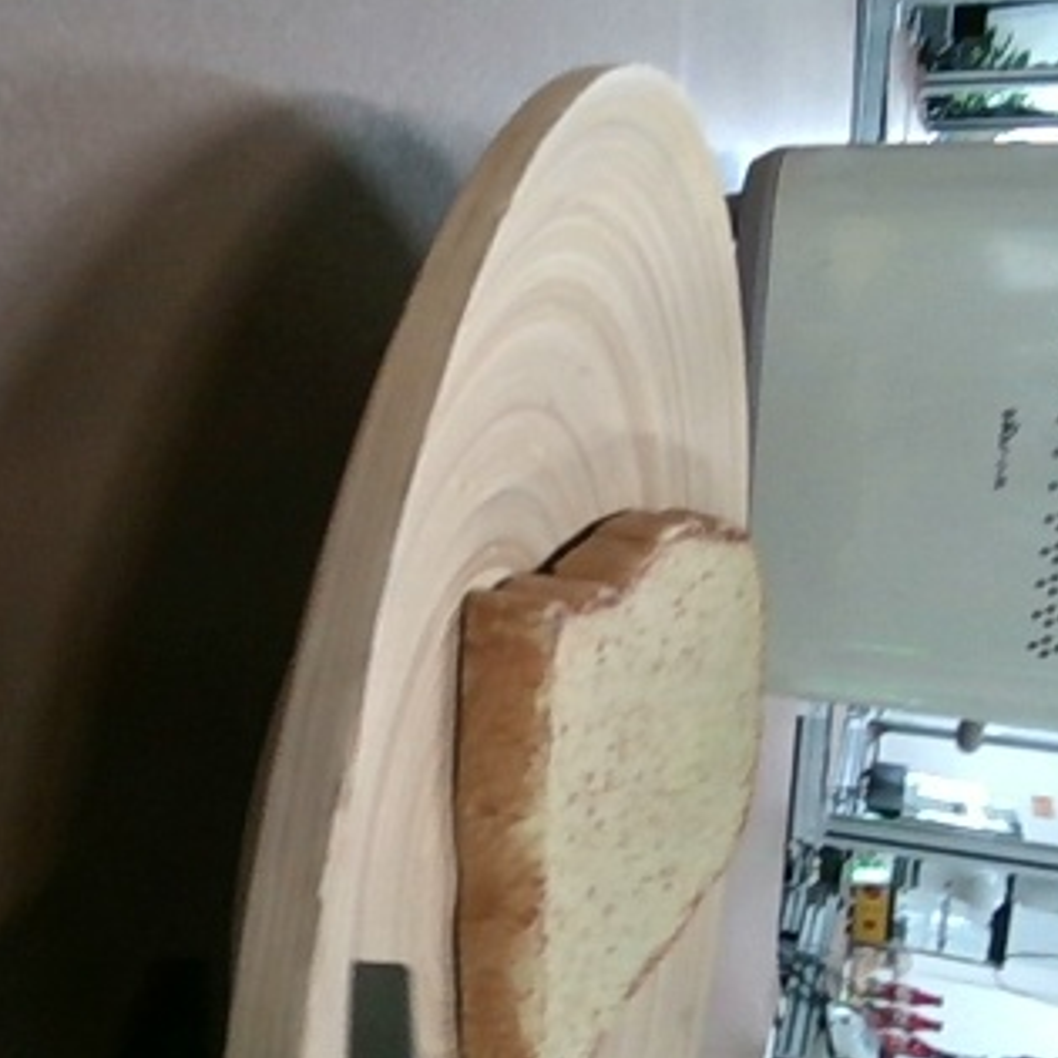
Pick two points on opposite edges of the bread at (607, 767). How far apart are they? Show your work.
True size: about 11.6 cm
Edges: (607, 518), (607, 1036)
Size in pixels = 1036 - 518 = 518 px
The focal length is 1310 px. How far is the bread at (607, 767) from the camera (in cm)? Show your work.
Depth = focal length * true size / size in pixels = 1310 * 11.6 / 518 = 29.3 cm
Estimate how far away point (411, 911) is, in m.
0.236
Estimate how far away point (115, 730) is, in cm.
16.1
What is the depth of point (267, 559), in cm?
19.5
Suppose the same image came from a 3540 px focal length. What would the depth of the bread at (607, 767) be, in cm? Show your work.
Depth = focal length * true size / size in pixels = 3540 * 11.6 / 518 = 79.3 cm
